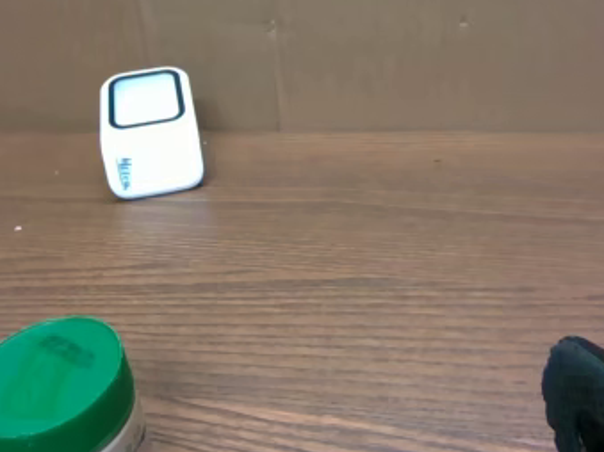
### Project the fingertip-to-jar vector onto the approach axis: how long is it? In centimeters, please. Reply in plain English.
It's 8.5 cm.

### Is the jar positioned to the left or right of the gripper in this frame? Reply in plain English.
The jar? left.

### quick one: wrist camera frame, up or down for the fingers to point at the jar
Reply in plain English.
In the picture, down.

